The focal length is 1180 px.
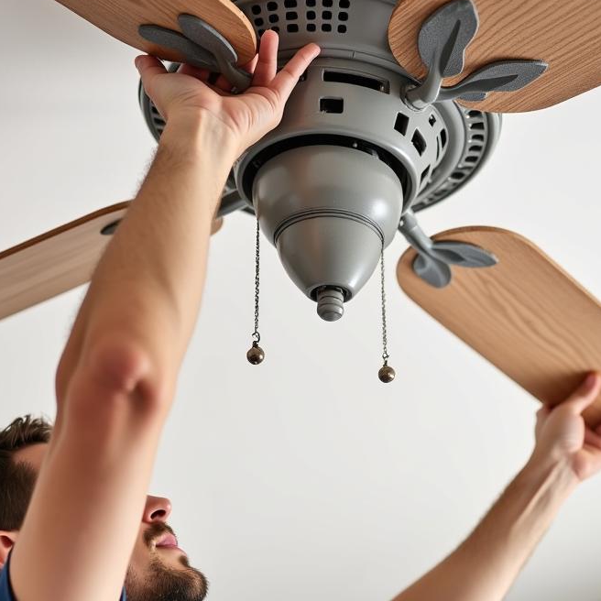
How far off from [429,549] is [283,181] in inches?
62.0

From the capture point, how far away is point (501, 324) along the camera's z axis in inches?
53.7

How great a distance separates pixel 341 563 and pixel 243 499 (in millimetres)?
381

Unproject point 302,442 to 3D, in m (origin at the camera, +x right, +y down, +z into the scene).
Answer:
(0.00, 0.26, 2.12)

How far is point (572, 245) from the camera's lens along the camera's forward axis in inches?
68.7

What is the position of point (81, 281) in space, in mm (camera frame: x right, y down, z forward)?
(-252, -21, 1363)

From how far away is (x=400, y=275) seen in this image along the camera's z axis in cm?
130

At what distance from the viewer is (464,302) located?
1.34 metres

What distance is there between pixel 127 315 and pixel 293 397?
125 cm

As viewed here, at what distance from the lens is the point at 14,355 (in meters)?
1.88

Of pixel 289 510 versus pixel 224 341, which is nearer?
pixel 224 341

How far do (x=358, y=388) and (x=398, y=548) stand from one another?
24.9 inches

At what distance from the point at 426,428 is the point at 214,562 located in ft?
2.09

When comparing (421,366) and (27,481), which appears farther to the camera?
(421,366)

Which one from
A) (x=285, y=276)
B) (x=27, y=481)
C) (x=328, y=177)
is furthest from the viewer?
(x=285, y=276)

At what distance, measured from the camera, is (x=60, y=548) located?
763mm

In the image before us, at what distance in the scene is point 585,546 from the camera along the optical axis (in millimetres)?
2535

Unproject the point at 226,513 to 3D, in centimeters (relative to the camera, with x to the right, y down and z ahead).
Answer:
(-15, 42, 232)

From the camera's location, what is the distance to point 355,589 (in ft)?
8.68

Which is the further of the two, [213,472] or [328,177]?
[213,472]

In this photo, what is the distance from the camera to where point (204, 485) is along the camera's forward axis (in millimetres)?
2221

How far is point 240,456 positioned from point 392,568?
0.60 metres

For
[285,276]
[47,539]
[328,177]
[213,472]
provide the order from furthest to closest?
[213,472]
[285,276]
[328,177]
[47,539]
